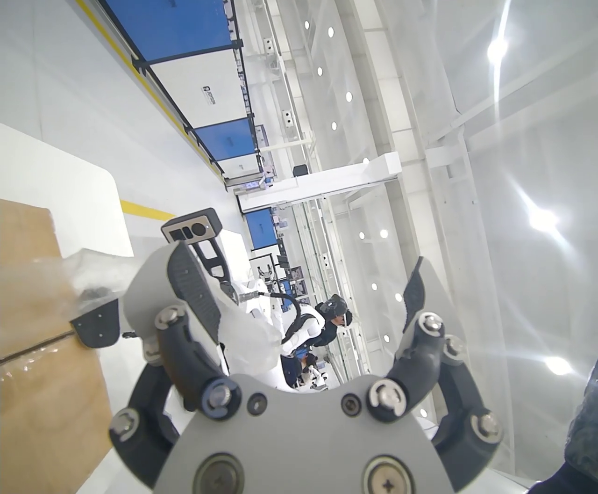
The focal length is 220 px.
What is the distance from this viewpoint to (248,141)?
14.334 feet

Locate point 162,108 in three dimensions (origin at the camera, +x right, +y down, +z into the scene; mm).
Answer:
(-1781, -1737, 2685)

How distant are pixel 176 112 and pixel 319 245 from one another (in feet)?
17.376

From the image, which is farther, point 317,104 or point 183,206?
point 317,104

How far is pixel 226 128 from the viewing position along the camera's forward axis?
377.4 cm

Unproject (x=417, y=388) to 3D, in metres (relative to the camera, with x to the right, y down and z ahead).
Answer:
(0.032, 0.039, 0.060)

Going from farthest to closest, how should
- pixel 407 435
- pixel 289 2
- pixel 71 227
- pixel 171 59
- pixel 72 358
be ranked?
pixel 289 2, pixel 171 59, pixel 71 227, pixel 72 358, pixel 407 435

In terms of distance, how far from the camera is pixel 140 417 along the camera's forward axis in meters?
0.061

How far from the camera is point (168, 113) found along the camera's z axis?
282.1 centimetres

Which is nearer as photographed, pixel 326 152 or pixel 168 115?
pixel 168 115

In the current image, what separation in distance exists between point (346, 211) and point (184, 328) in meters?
7.408

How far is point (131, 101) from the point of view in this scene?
6.387ft

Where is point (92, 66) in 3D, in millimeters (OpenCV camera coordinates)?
(-1546, -1311, 1453)

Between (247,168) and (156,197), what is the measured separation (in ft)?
12.365

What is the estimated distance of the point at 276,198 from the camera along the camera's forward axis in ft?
18.070

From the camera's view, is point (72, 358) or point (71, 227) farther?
point (71, 227)

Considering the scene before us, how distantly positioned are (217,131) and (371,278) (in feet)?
19.414

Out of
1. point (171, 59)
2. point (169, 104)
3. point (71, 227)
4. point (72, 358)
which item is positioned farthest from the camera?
point (169, 104)

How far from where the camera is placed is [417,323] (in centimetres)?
7.8

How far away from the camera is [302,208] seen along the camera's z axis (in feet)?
24.490

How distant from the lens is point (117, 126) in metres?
1.677

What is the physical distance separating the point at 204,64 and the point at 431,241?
5307 mm

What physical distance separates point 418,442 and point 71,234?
0.577m
